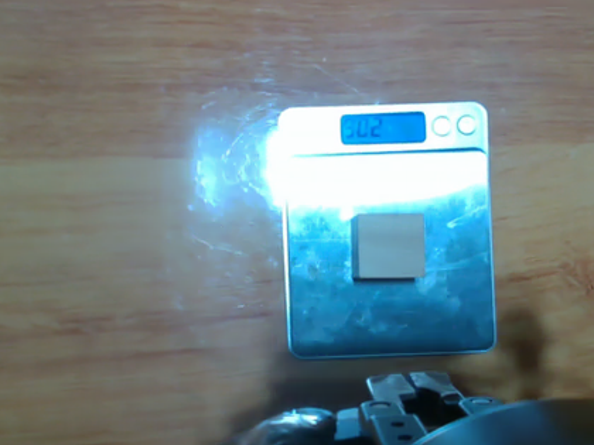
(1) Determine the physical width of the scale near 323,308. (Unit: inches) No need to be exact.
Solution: 4 in
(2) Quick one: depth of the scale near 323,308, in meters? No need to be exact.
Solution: 0.32 m
